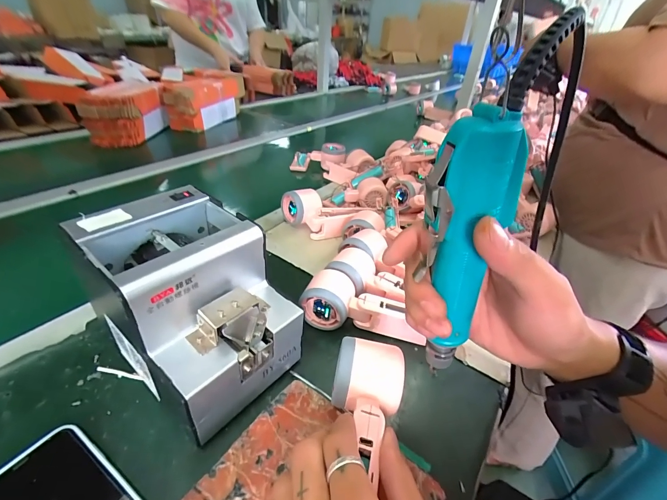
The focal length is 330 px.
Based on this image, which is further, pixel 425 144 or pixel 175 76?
pixel 175 76

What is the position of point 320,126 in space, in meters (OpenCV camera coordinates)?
(-0.043, -0.413, 1.091)

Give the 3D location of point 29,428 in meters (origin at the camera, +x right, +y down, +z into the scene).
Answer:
(-0.260, 0.152, 0.278)

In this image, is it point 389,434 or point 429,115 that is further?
point 429,115

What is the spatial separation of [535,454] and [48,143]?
58.68 inches

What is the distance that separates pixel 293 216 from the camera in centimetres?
55.5

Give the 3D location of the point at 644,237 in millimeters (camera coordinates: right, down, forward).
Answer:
(497, -20, 520)

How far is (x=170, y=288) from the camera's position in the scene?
24.5 centimetres

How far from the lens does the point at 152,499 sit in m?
0.244

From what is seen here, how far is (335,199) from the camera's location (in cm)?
62.5

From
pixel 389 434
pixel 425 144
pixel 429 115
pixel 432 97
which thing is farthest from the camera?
pixel 432 97

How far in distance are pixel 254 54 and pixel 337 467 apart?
178.4cm

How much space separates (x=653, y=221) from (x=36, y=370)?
2.707ft

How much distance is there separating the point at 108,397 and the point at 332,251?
332 mm

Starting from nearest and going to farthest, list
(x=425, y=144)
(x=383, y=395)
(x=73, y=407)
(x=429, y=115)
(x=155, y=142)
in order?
(x=383, y=395) < (x=73, y=407) < (x=425, y=144) < (x=155, y=142) < (x=429, y=115)

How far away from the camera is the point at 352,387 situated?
256 mm

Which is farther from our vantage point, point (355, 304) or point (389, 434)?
point (355, 304)

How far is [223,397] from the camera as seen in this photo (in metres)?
0.265

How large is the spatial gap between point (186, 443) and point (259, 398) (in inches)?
2.71

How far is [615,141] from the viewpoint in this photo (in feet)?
1.727

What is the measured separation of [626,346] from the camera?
0.232 meters

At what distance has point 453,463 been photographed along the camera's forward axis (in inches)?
11.25

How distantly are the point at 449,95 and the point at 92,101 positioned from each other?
1.828m
